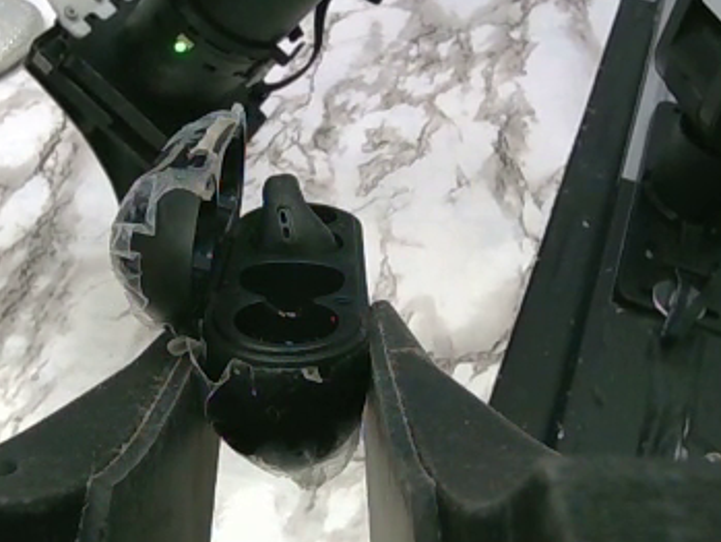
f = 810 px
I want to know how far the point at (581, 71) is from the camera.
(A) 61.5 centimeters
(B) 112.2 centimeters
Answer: (A) 61.5 centimeters
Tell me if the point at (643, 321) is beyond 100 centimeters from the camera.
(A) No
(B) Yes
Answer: (A) No
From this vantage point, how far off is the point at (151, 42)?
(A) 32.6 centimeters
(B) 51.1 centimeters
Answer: (A) 32.6 centimeters
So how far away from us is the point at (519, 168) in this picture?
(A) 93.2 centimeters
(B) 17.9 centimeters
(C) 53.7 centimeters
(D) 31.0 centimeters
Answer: (C) 53.7 centimeters
